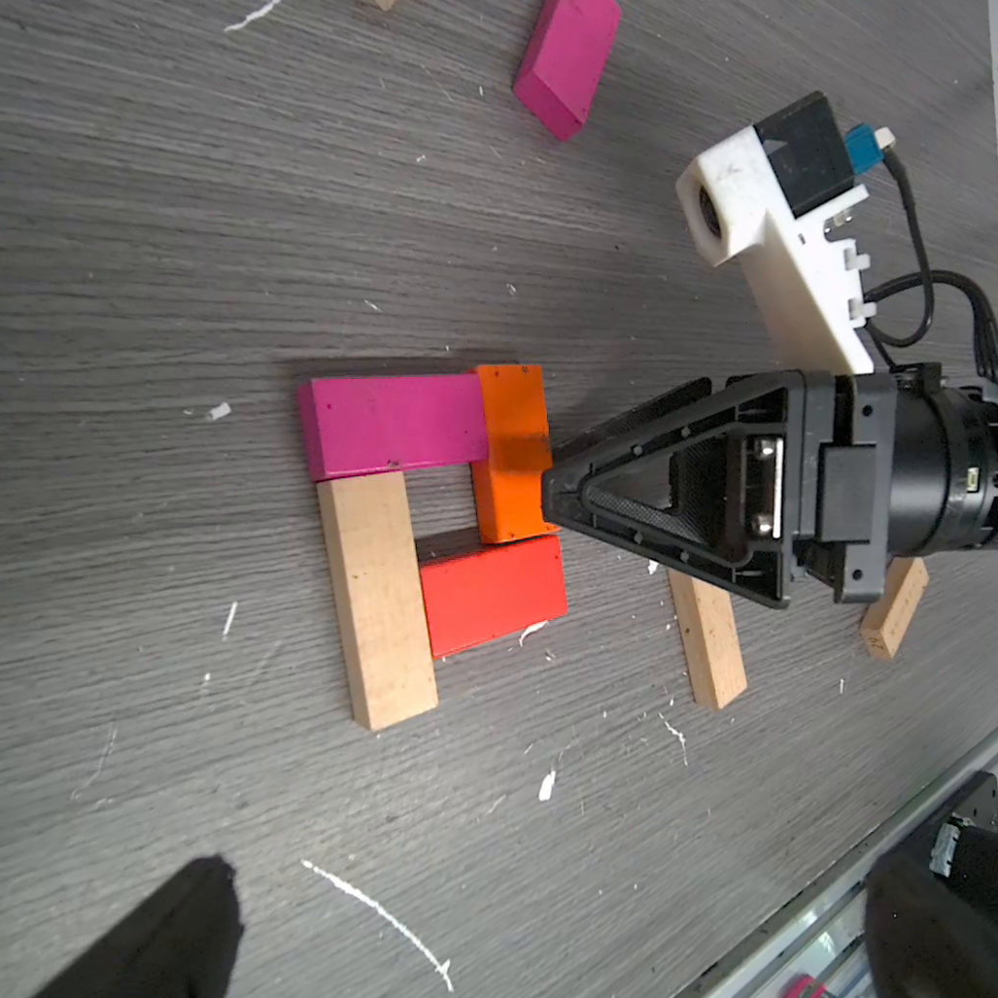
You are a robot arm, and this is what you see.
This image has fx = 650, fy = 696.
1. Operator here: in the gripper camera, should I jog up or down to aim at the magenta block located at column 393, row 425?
up
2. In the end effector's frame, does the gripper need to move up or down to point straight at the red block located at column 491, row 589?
down
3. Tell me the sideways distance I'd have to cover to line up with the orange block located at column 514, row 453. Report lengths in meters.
0.007 metres left
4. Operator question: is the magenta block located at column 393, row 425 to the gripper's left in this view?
yes
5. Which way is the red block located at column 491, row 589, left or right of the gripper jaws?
left
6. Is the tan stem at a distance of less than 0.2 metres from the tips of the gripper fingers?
yes
